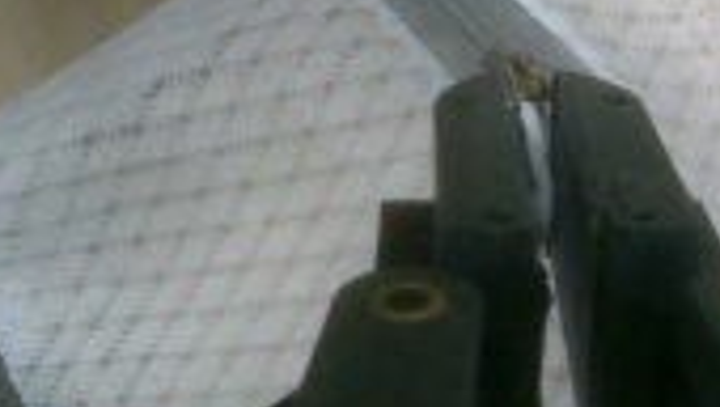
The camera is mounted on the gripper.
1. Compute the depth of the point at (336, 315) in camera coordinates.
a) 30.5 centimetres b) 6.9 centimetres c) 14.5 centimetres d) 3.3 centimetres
b
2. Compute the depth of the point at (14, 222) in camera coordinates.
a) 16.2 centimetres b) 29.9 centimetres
a
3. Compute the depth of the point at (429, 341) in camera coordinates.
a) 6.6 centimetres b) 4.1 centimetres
a
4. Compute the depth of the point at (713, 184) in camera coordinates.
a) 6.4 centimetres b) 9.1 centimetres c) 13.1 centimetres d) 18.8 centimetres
c
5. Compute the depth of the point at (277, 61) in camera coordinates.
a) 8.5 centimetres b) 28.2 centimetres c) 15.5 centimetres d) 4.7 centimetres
c
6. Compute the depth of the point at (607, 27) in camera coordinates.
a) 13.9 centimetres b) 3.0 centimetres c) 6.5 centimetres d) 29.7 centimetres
a
